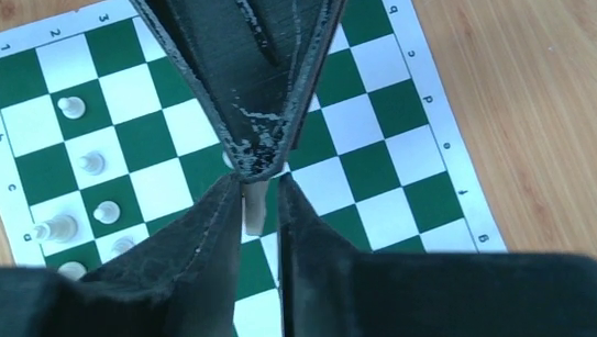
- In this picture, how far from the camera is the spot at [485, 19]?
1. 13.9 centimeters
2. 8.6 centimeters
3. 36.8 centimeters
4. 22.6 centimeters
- 3
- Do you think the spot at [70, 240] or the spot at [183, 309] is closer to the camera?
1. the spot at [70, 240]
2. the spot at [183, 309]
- 2
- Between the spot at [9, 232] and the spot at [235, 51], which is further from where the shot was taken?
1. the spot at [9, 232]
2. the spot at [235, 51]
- 1
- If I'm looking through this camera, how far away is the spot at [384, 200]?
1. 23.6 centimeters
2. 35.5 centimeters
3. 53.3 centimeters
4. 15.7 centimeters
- 2
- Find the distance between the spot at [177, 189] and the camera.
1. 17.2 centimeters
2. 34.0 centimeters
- 2
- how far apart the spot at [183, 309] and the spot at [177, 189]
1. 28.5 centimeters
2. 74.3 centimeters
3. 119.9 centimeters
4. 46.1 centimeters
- 1
